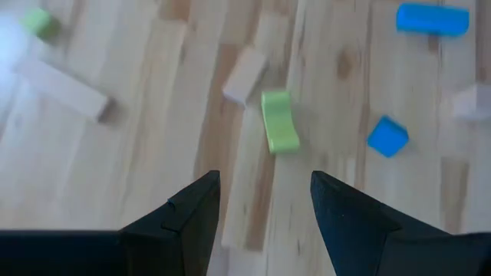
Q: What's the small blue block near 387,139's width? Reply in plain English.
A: The real-world width of the small blue block near 387,139 is close to 3.4 cm.
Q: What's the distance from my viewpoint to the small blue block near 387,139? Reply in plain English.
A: Judging by eye, the small blue block near 387,139 is 26.7 cm from the camera.
